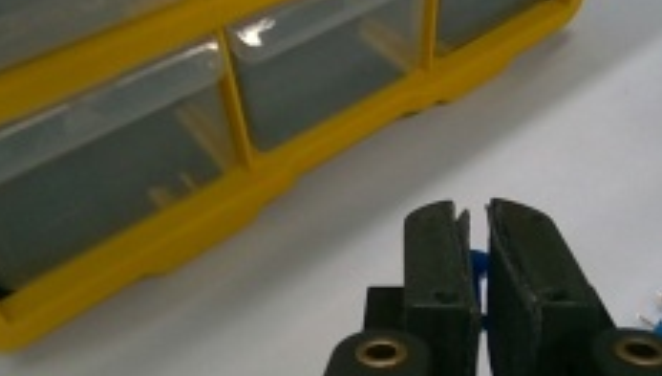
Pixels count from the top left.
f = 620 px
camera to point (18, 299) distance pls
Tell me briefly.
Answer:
10.5 inches from the camera.
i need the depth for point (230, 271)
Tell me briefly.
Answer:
About 11.8 inches from the camera.
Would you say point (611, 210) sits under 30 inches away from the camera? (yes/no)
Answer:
yes
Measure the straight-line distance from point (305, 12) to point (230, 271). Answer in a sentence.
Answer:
The distance is about 4.9 inches.
